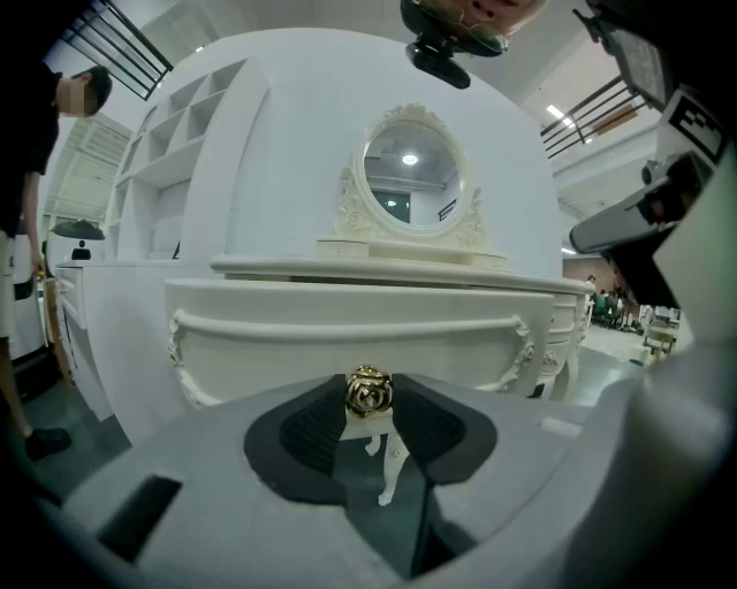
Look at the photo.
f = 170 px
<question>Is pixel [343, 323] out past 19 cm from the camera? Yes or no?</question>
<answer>no</answer>
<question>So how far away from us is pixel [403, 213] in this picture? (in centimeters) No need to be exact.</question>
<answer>about 71 cm</answer>
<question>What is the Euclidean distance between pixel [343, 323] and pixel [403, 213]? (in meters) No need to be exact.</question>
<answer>about 0.71 m</answer>
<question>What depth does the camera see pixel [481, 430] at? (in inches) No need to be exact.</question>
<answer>about 2 in</answer>
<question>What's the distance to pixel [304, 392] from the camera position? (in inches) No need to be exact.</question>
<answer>about 3 in</answer>
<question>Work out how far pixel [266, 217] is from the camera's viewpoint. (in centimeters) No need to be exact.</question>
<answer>about 68 cm</answer>
